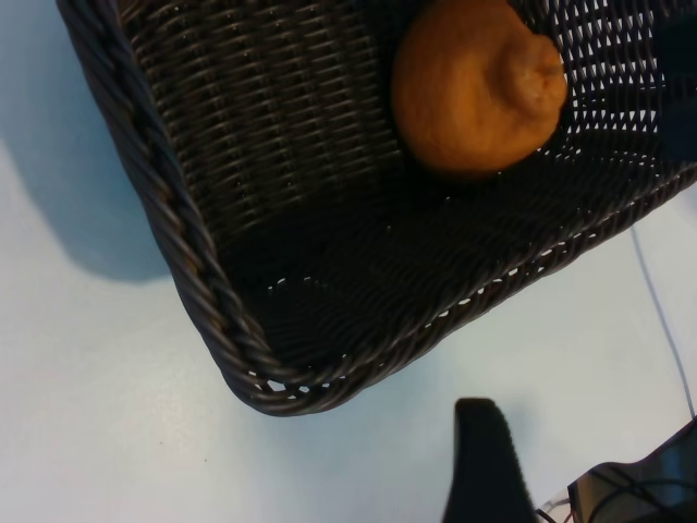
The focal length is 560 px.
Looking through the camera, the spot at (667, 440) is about 21.5 inches away.
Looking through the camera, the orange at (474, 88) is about 11.5 inches away.
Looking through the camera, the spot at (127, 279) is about 10.7 inches away.
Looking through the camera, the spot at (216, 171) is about 11.1 inches away.
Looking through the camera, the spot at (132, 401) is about 11.0 inches away.
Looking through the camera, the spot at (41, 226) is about 9.8 inches away.
